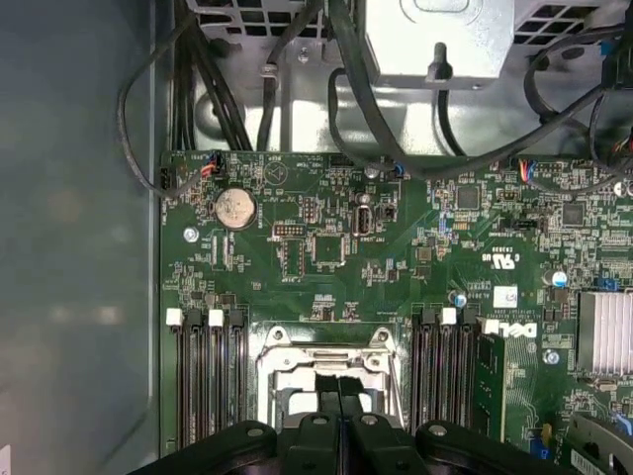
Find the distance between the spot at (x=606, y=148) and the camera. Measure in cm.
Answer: 20.9 centimetres
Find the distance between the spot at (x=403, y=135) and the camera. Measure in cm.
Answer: 22.4 centimetres
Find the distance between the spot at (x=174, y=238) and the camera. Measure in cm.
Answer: 20.9 centimetres
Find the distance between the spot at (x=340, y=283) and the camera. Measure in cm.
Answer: 21.2 centimetres
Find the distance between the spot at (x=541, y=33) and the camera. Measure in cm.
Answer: 20.2 centimetres
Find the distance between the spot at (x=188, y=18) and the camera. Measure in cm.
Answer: 19.0 centimetres
